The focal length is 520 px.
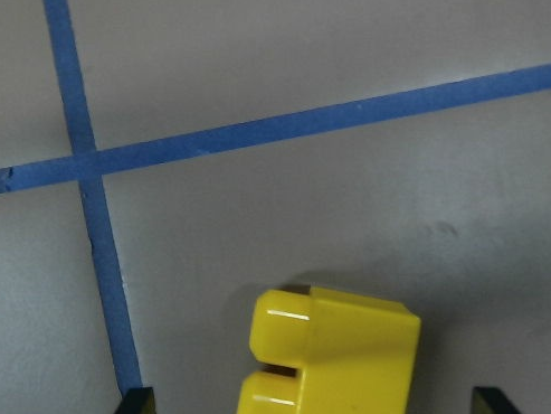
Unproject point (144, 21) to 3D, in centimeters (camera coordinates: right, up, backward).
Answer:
(-5.1, 7.3, -20.4)

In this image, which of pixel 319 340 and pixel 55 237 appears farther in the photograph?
pixel 55 237

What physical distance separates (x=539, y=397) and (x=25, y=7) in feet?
0.83

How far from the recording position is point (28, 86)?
0.20m

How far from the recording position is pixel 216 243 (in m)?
0.20

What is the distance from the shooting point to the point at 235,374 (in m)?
0.20

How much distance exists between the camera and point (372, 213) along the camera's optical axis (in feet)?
0.66

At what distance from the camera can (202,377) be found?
0.20 metres

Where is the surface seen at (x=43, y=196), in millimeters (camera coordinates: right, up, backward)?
(-92, 4, -205)

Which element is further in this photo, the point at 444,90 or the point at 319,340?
the point at 444,90

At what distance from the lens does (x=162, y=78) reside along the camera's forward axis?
204 mm

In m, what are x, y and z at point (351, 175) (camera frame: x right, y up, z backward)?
(0.030, 0.012, -0.202)

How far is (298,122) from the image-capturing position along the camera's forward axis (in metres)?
0.20

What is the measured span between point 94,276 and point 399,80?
0.14m

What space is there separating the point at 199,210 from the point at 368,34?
9.5 centimetres

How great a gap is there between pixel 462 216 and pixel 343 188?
0.05 metres

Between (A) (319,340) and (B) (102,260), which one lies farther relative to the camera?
(B) (102,260)

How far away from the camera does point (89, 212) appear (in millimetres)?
205

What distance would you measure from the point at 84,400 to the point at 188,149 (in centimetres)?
10.8

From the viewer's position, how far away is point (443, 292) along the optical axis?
0.20 meters

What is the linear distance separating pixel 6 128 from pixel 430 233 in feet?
0.56
